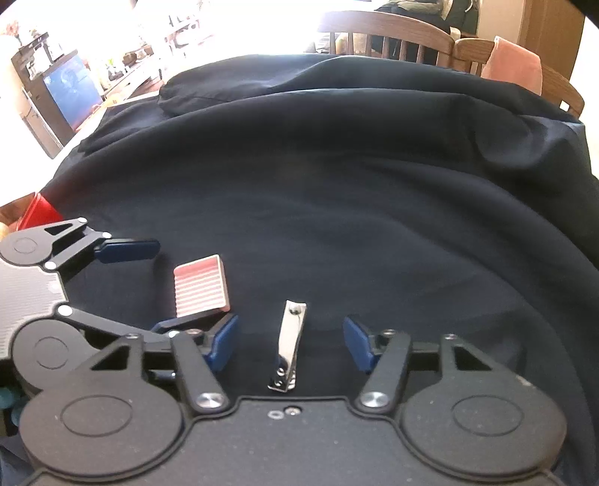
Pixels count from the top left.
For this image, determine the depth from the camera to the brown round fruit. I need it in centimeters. I can't find the brown round fruit in this picture.
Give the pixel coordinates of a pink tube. The camera can't see the pink tube from here.
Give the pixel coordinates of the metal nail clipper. (288,345)
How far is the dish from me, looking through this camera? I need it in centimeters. Depth: 19 centimetres.
